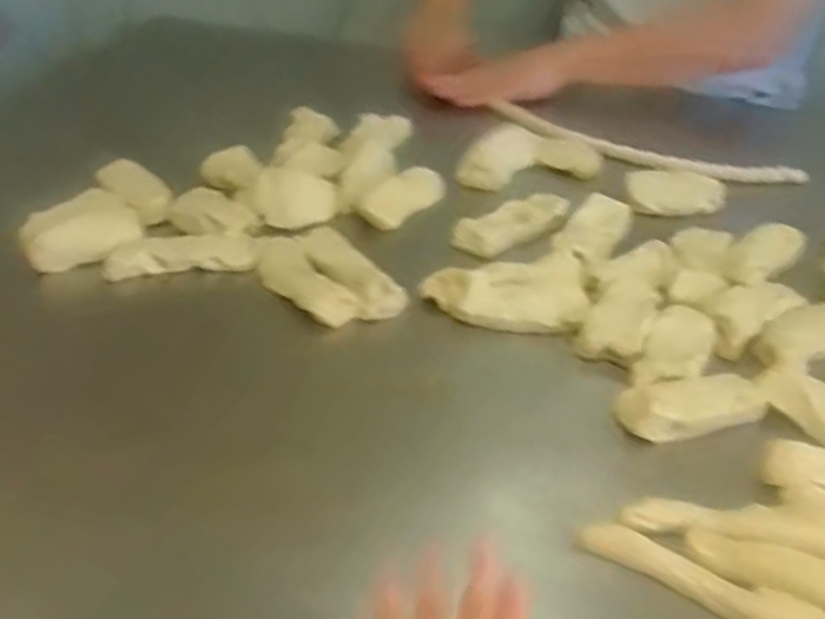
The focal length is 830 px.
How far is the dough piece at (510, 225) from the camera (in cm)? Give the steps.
Endpoints: (453, 246), (569, 201)
Real size ≈ 11.9 cm
Size in pixels = √((569 − 453)² + (246 − 201)²) = 124 px
Distance = focal length × real size / size in pixels = 830 × 11.9 / 124 = 79.7 cm
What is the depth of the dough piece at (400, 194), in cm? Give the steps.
Endpoints: (365, 220), (438, 173)
Real size ≈ 8.6 cm
Size in pixels = √((438 − 365)² + (220 − 173)²) = 87 px
Distance = focal length × real size / size in pixels = 830 × 8.6 / 87 = 82.0 cm
